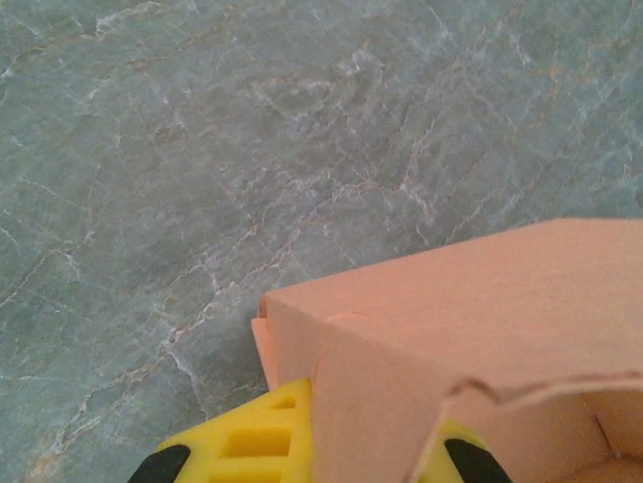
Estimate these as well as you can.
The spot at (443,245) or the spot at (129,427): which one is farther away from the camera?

the spot at (443,245)

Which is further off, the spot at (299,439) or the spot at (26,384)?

the spot at (26,384)

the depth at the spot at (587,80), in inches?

approx. 11.8 inches

